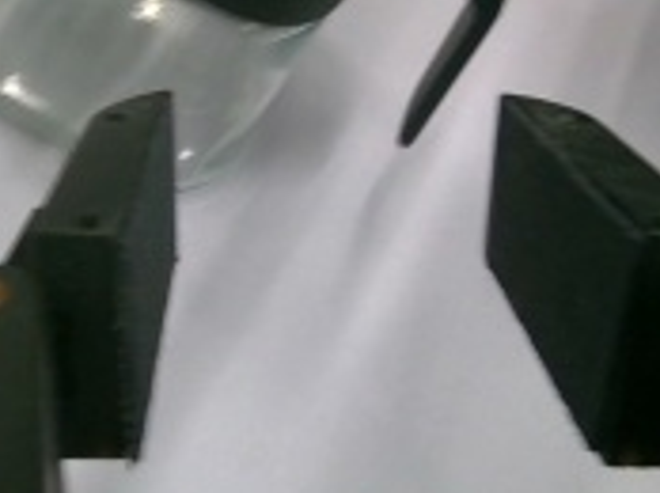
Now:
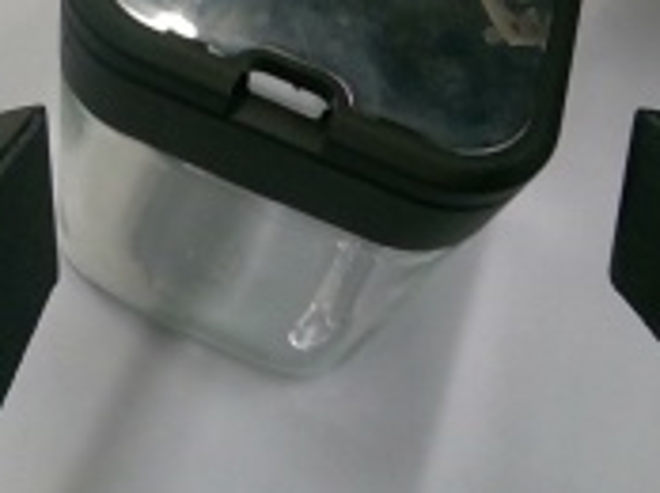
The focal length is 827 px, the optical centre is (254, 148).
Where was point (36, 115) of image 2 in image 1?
on the gripper
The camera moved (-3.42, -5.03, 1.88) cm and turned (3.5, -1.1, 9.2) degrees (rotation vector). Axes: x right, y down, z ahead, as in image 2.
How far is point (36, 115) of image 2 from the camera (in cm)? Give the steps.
Match in image 1: it moves with the camera, so can't triangulate
Depth by eye ≈ 11.1 cm
